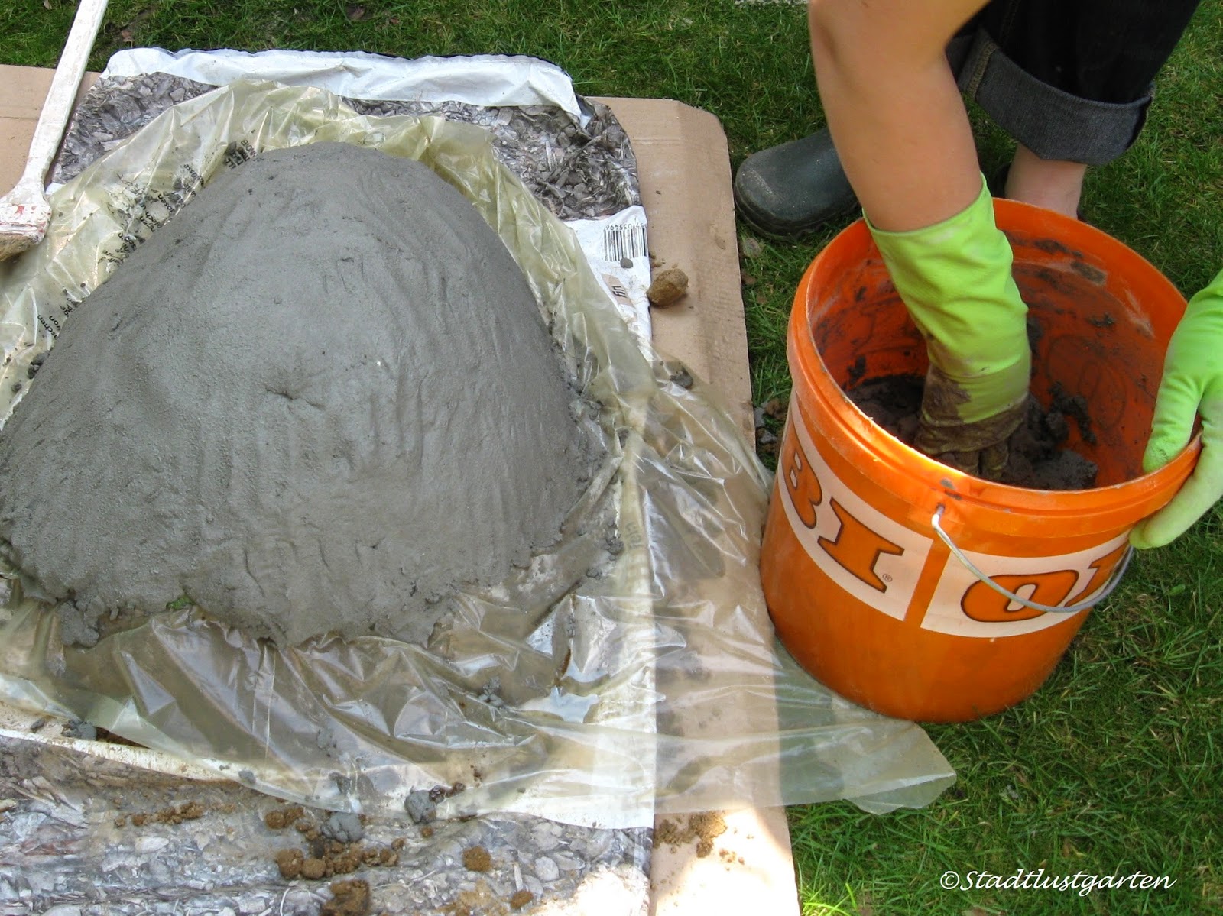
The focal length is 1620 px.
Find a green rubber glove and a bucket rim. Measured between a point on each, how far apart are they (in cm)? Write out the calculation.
Green rubber glove: at (965, 334), depth ~ 101.9 cm
Bucket rim: at (945, 474), depth ~ 97.7 cm
Gap in the image plane ~ 9.0 cm
Depth gap = 101.9 - 97.7 = 4.2 cm
Total distance = sqrt(gap in the image plane**2 + depth gap**2) = sqrt(9.0**2 + 4.2**2) = 9.9 cm
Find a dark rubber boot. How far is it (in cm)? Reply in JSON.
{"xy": [793, 187], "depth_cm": 148.0}
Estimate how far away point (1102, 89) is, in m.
1.26
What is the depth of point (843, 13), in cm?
90.6
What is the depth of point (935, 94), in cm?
91.9
